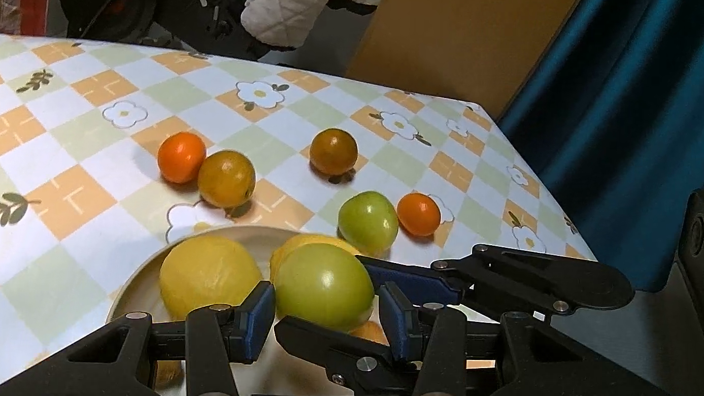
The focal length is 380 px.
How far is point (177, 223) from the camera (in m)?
0.262
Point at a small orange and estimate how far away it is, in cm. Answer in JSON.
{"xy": [180, 156], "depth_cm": 26.6}
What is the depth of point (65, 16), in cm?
100.7
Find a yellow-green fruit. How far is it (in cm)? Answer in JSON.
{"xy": [205, 270], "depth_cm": 17.7}
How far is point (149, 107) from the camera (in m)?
0.333
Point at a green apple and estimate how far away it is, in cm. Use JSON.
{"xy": [366, 220], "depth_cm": 28.5}
